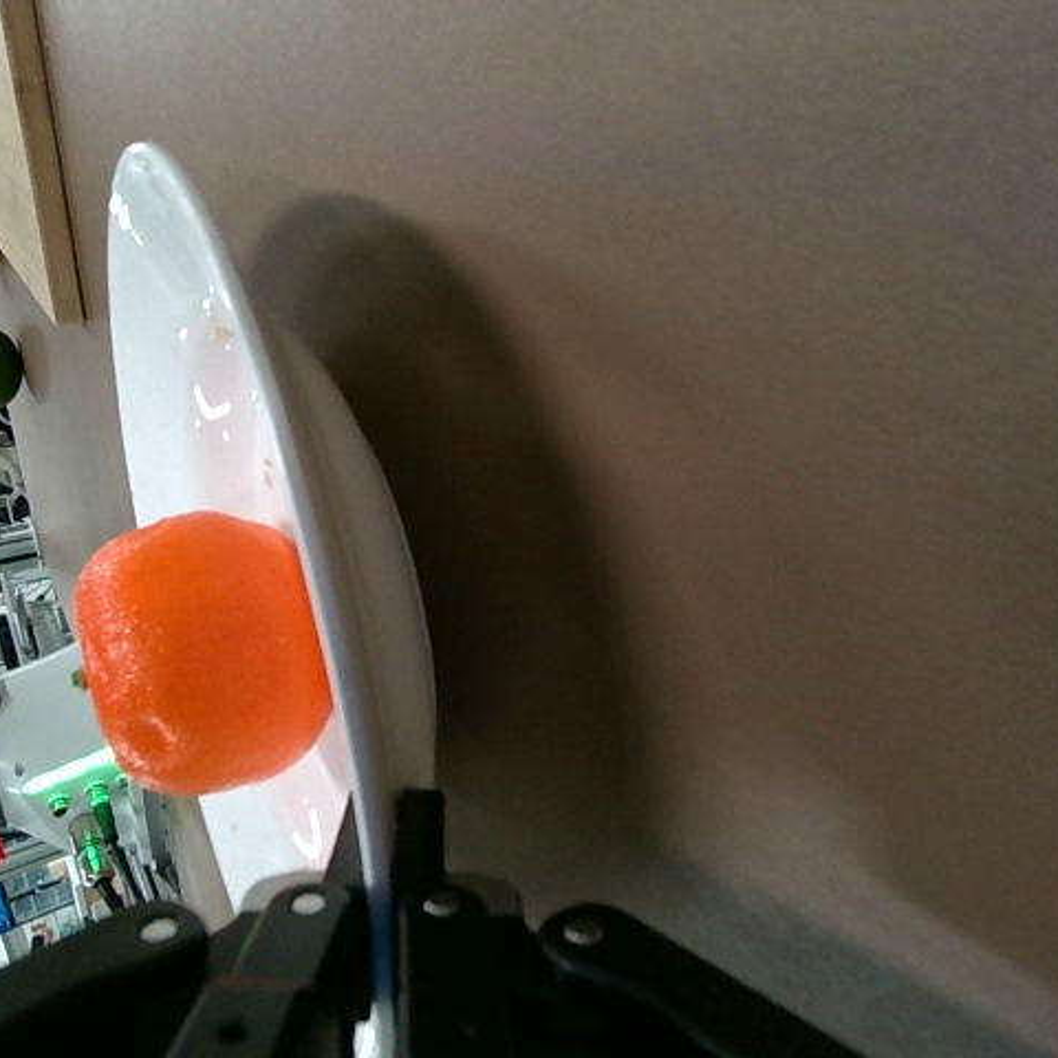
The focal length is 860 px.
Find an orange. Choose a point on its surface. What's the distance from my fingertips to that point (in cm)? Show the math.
Where the fingertips would meet: pixel (401, 843), depth ≈ 16.4 cm
Orange: pixel (195, 618), depth ≈ 18.0 cm
Forward = object depth − fingertip depth = 18.0 − 16.4 = 1.6 cm
Right of the fingertips ≈ -4.5 cm
Down from the fingertips ≈ -4.2 cm
Straight-line distance = √(forward² + right² + down²) = √(1.6² + (-4.5)² + (-4.2)²) = 6.4 cm
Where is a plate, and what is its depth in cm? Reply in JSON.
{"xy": [239, 428], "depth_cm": 24.2}
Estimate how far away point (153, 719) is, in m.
0.178
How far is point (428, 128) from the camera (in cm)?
14.7
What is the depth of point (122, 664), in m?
0.180
